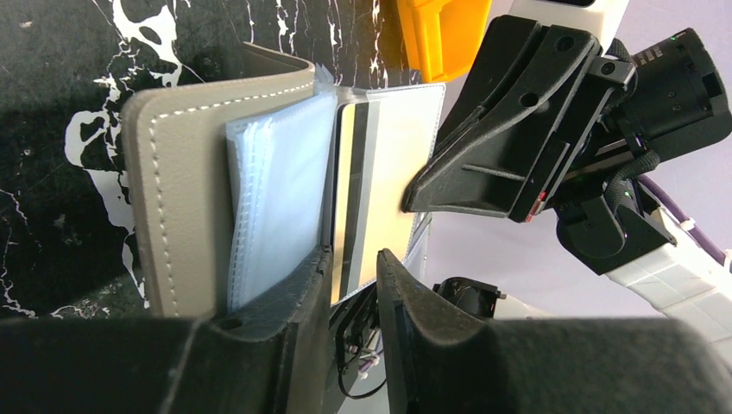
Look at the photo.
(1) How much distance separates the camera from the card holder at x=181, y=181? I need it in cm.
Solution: 7.6 cm
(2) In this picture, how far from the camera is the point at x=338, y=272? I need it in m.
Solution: 0.150 m
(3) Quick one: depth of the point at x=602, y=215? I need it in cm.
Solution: 26.1 cm
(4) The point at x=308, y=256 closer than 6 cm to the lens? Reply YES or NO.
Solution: NO
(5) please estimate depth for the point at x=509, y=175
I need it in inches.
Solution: 7.9 in
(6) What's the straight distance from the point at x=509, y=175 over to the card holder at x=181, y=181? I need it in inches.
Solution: 6.7 in
